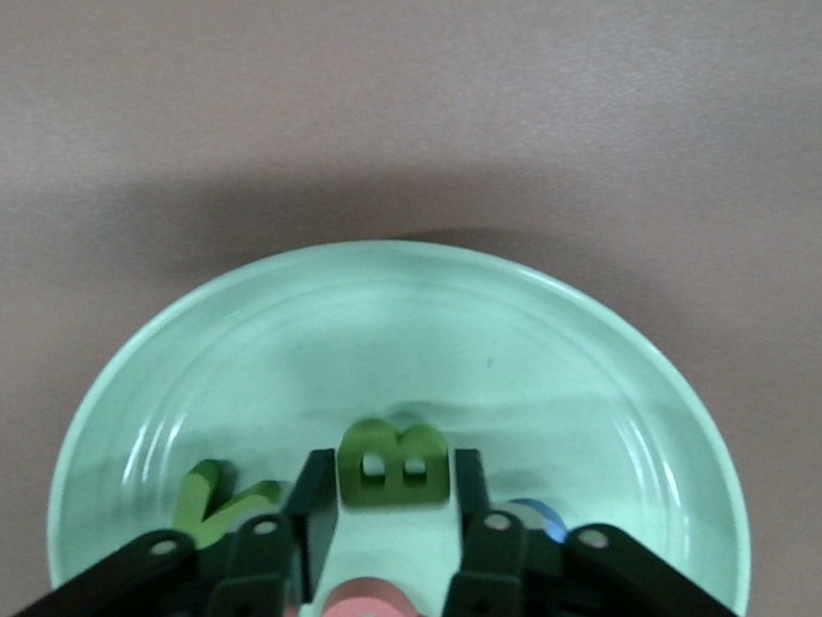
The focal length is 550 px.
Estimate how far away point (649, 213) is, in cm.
15.6
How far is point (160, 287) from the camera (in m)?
0.166
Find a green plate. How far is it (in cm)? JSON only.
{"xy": [308, 341], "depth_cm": 16.4}
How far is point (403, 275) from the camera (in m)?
0.152
